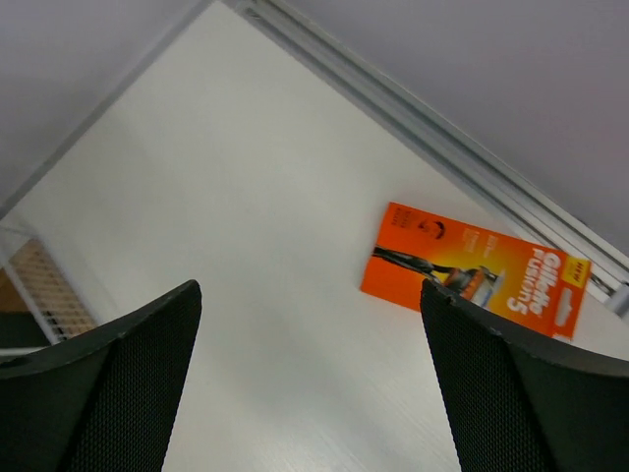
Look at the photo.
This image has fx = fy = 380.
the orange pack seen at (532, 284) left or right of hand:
right
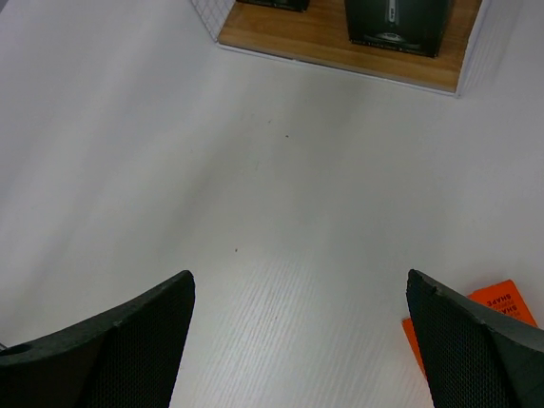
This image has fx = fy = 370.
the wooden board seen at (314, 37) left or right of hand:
right
